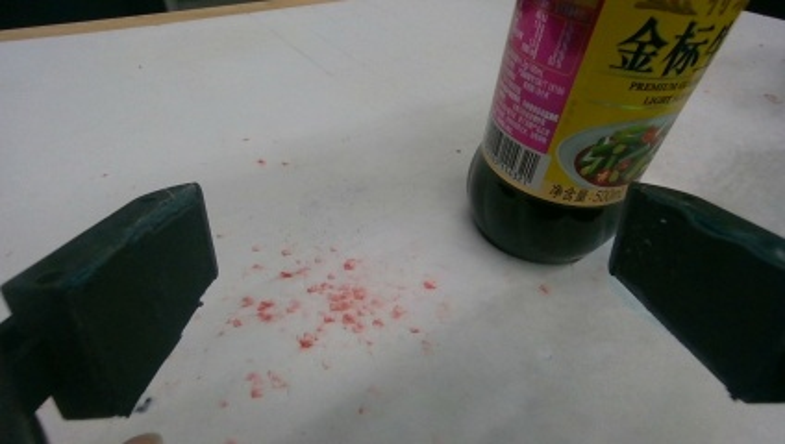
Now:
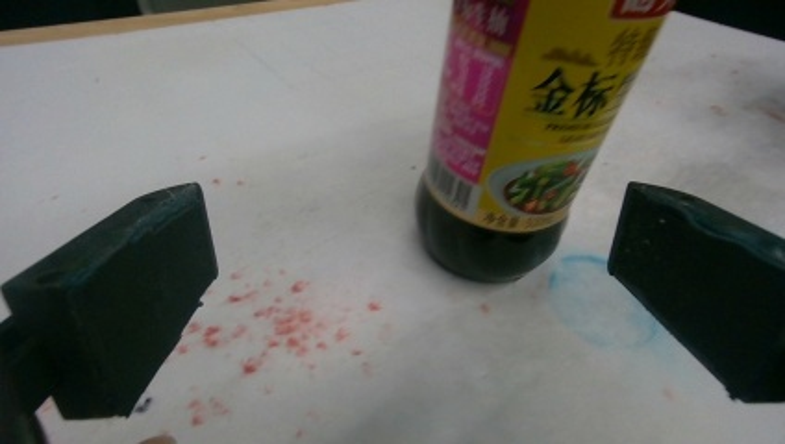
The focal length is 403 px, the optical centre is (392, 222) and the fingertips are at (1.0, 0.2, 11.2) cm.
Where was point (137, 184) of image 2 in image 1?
[183, 165]
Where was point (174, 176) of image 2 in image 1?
[221, 157]
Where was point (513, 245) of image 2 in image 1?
[577, 223]
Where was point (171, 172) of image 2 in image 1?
[215, 154]
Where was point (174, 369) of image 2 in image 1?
[230, 342]
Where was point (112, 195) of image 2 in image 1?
[158, 175]
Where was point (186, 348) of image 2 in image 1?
[240, 322]
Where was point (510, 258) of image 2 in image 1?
[572, 236]
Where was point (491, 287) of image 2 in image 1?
[549, 269]
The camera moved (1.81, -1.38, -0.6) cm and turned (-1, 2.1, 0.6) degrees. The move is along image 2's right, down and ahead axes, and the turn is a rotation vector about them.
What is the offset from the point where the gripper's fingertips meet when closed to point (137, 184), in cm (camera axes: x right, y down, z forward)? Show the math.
In image 1: (183, 165)
Lens distortion: small
With the camera's turn undone = (183, 165) rotated by (1, -2.1, -0.6) degrees = (163, 159)
Disparity in x = 163 − 137 = 26 px
Pixels from centre = 163 − 392 = -229 px
Depth = (focal length × move right − pixels from centre × move ahead) / disparity = (403 × 1.81 − (-229) × (-0.6)) / 26 = (729.43 − 137.4) / 26 = 592.03 / 26 = 22.8 cm
Right of the camera ≈ -14.6 cm
Down from the camera ≈ -2.2 cm
Offset = (right, down, depth) − fingertips = (-14.6, -2.2, 22.8) − (1.0, 0.2, 11.2) = (-15.6, -2.4, 11.6) cm
Between the fingers? no
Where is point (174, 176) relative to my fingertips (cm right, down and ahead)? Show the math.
In image 1: (221, 157)
Lens distortion: small
With the camera's turn undone = (221, 157) rotated by (1, -2.1, -0.6) degrees = (202, 151)
Disparity in x = 202 − 174 = 28 px
Pixels from centre = 202 − 392 = -190 px
Depth = (focal length × move right − pixels from centre × move ahead) / disparity = (403 × 1.81 − (-190) × (-0.6)) / 28 = (729.43 − 114) / 28 = 615.43 / 28 = 22.0 cm
Right of the camera = (x − centre x) × depth / focal length = (174 − 392) × 22.0 / 403 = -11.9 cm
Down from the camera = (y − centre y) × depth / focal length = (176 − 222) × 22.0 / 403 = -2.5 cm
Offset = (right, down, depth) − fingertips = (-11.9, -2.5, 22.0) − (1.0, 0.2, 11.2) = (-12.9, -2.7, 10.8) cm
Between the fingers? no
